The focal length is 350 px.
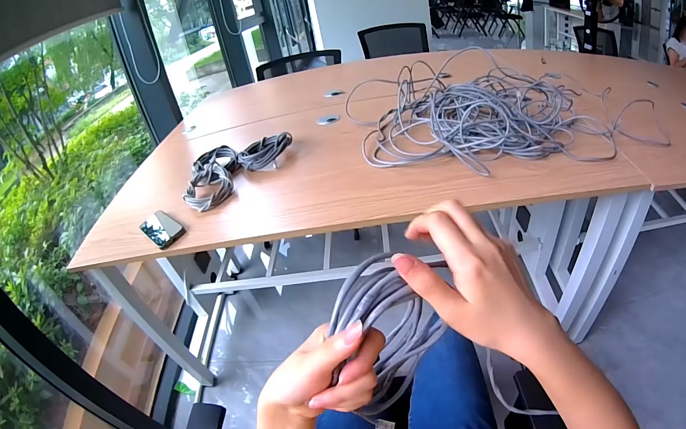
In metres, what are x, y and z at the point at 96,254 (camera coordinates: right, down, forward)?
(-0.616, 0.085, 0.692)

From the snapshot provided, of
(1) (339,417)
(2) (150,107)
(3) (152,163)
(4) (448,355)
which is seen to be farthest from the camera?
(2) (150,107)

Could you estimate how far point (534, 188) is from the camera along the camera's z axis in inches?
22.47

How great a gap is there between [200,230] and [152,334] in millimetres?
637

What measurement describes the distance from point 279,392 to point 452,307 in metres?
0.14

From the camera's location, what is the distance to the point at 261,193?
73.0cm

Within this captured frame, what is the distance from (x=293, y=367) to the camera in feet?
0.73

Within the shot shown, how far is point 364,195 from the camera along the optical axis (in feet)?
2.10

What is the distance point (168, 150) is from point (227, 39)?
5.318ft

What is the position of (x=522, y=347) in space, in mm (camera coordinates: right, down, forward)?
(128, 94, 210)

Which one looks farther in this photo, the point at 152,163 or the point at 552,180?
the point at 152,163

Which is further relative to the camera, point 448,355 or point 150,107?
point 150,107

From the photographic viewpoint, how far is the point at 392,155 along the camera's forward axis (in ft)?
2.30

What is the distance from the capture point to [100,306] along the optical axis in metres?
1.32

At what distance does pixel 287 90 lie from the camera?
1604 millimetres

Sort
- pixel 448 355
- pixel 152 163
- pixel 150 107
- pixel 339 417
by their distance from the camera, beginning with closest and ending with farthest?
pixel 339 417 < pixel 448 355 < pixel 152 163 < pixel 150 107

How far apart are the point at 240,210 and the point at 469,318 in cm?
57.4

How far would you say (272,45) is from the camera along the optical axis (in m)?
3.59

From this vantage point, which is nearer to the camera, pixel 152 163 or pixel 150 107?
pixel 152 163

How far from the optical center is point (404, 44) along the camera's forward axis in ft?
7.12

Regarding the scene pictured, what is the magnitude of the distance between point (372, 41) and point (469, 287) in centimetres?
228.4

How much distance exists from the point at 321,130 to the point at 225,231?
1.412 feet

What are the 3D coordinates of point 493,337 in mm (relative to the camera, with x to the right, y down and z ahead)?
(105, 85, 214)
